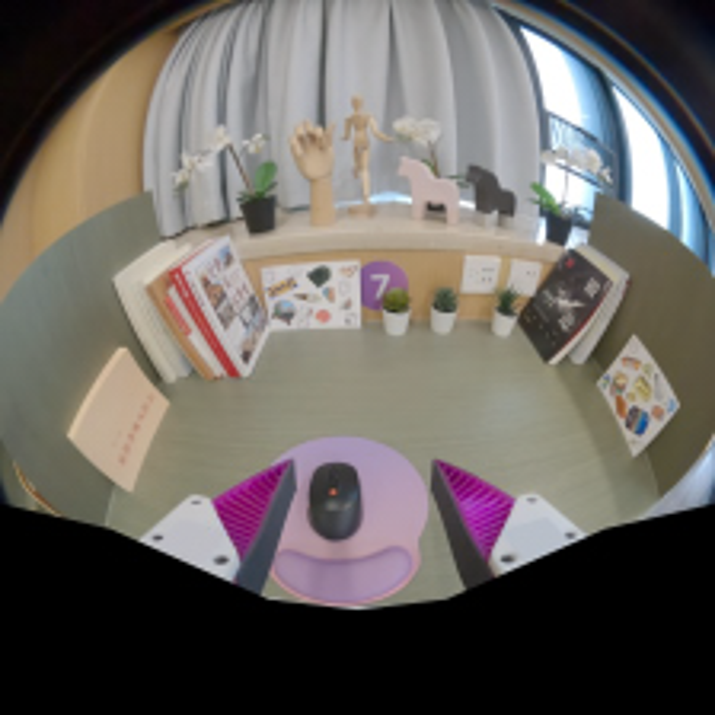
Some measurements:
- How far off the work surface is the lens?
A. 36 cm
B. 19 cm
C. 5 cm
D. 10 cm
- A
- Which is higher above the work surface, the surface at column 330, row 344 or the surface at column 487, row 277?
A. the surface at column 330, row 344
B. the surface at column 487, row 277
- B
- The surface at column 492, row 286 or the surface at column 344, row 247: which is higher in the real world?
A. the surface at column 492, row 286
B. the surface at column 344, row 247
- B
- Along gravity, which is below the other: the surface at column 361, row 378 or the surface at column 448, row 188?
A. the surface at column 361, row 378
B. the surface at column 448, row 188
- A
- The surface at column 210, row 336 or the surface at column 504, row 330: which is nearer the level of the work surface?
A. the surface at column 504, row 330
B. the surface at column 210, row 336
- A
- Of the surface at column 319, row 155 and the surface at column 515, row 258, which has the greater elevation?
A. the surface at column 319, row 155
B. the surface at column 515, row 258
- A
